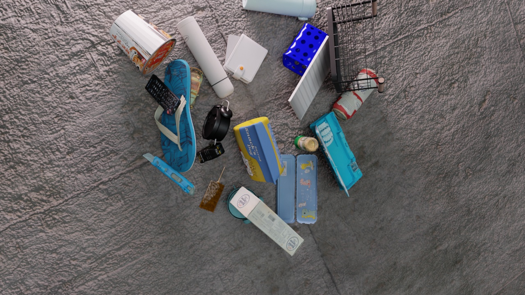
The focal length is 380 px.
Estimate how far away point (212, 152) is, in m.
1.002
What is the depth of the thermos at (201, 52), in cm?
101.0
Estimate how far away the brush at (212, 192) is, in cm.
105.4
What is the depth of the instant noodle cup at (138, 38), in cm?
93.5
